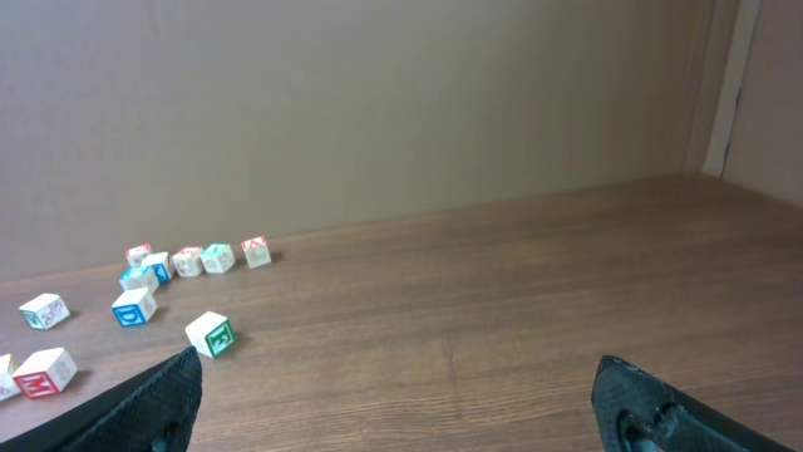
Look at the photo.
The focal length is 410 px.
Which way, and how far, should the hand shift sideways to be centered on the football cube at pixel (45, 372) in mm? Format: JSON Use signs: + is right.
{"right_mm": -323}
Forward gap along the gripper's pointing direction between gripper tips and the football cube at pixel (45, 372) in mm? Format: JSON
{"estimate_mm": 205}
